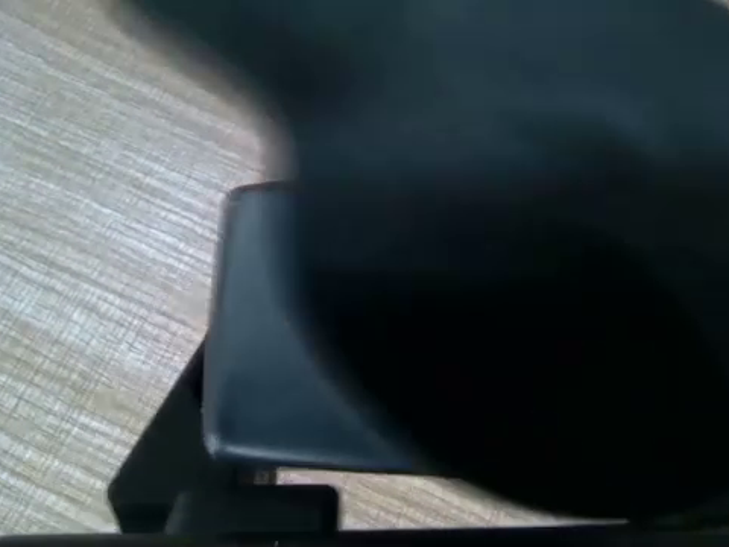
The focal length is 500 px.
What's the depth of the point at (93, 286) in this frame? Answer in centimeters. Roughly 16.3cm
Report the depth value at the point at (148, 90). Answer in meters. Roughly 0.179m
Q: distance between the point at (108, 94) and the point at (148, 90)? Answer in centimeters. Roughly 1.4cm
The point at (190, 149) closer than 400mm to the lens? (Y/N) Y
